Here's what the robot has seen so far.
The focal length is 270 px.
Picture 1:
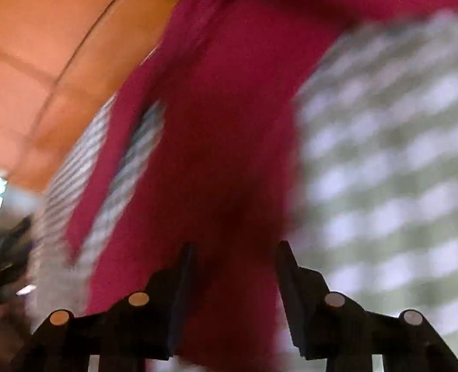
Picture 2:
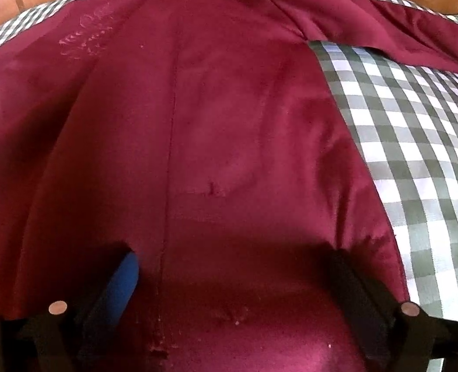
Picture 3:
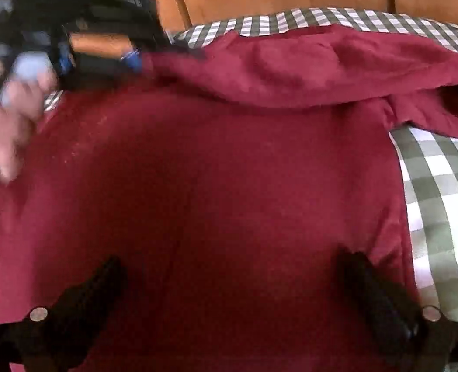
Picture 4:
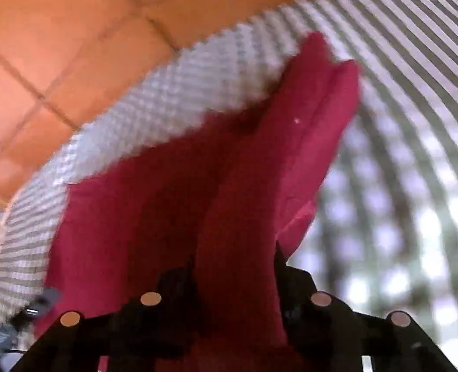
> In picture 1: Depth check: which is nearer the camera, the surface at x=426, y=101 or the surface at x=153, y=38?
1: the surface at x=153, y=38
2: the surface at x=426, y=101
2
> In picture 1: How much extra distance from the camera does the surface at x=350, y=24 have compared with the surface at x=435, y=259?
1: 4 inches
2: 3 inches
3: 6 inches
2
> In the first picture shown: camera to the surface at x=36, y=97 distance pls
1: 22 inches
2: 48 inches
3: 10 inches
1
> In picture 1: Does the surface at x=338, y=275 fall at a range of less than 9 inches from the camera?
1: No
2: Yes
2
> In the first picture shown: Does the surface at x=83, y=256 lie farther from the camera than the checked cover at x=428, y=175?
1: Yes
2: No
1
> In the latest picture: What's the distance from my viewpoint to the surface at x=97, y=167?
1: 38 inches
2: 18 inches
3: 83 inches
2
